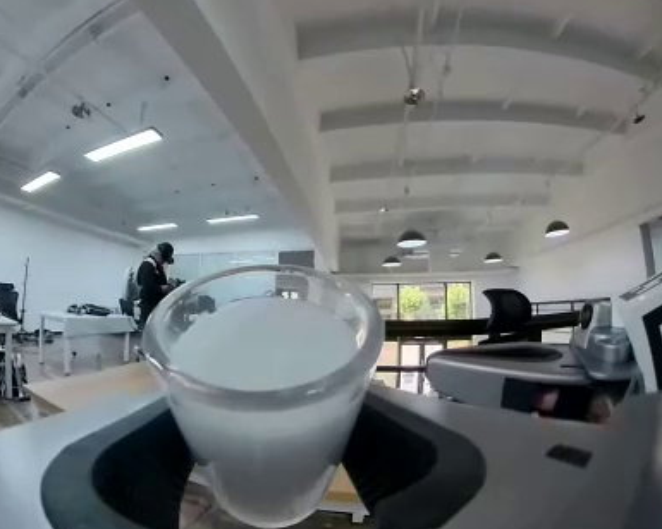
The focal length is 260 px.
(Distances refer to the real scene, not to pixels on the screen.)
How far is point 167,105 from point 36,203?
4152 mm

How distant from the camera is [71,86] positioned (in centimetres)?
195.5

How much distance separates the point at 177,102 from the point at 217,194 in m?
3.378

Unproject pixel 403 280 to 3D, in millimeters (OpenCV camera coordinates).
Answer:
(2402, 536, 8778)

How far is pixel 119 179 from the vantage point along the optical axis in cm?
457.3

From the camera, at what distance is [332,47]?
94.55 inches

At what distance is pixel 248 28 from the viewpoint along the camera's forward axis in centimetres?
123.8

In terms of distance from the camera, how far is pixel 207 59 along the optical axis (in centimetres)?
97.6

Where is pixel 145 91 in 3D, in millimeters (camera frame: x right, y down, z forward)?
(-2411, -2445, 2573)

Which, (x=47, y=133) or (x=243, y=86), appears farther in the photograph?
(x=47, y=133)

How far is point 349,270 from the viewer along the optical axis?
8.979 metres

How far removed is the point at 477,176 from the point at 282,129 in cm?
558.4

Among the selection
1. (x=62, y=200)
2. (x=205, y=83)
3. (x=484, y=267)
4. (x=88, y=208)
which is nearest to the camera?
(x=205, y=83)

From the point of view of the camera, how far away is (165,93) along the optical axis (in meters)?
2.729

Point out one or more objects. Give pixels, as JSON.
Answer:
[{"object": "cup", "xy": [263, 385]}]

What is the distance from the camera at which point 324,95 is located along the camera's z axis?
3.453 metres

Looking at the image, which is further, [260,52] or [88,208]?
[88,208]

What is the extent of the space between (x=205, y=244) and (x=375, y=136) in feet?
17.812
